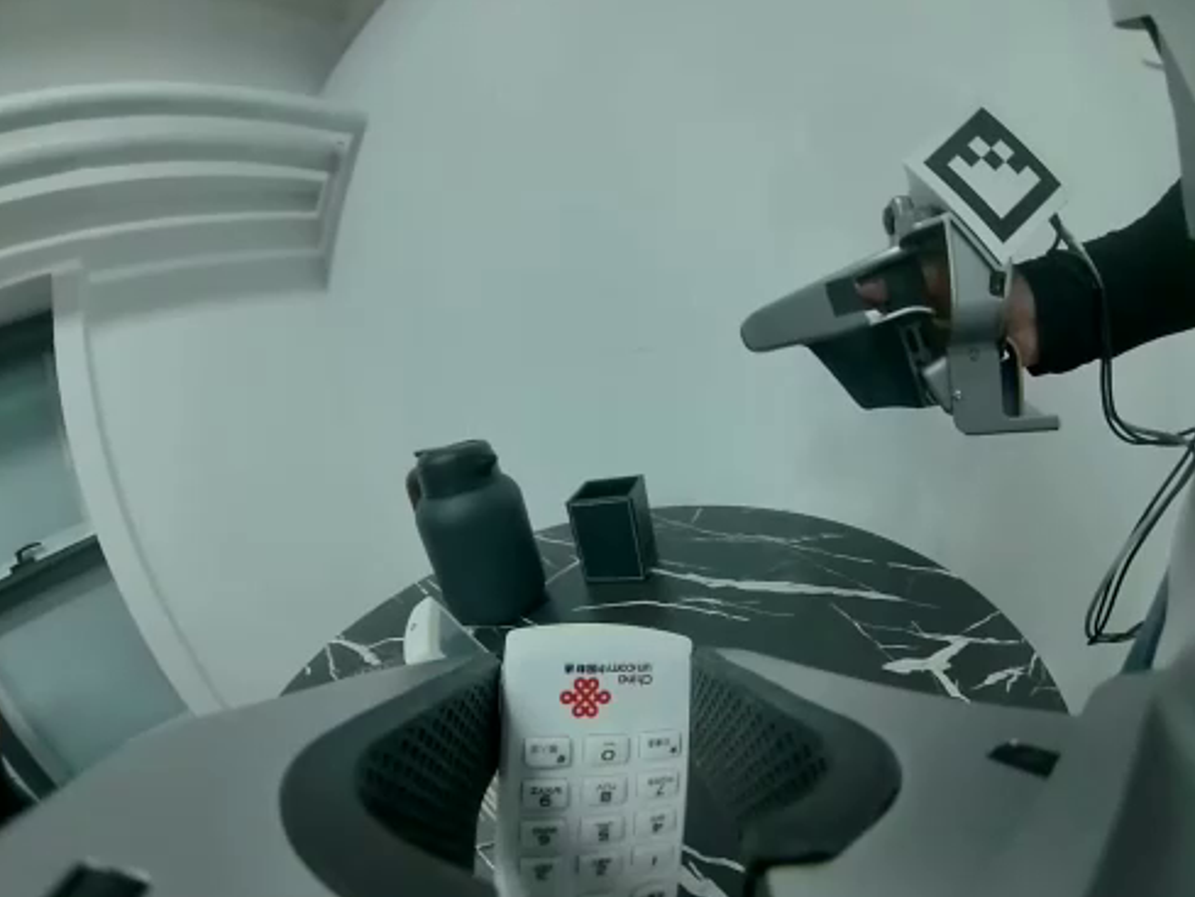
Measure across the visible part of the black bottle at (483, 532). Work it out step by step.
Real size ≈ 12.6 cm
Edge pixels: (426, 549), (529, 519)
Apparent size = sqrt((529 - 426)^2 + (549 - 519)^2) = 107 px
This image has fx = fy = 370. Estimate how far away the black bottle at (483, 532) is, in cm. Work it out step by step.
Depth = focal length * real size / apparent size = 370 * 12.6 / 107 = 43.6 cm
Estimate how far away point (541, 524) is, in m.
0.917
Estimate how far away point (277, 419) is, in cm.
106.9
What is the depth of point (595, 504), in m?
0.449
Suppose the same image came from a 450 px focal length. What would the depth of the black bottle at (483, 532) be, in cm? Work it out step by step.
Depth = focal length * real size / apparent size = 450 * 12.6 / 107 = 53.0 cm
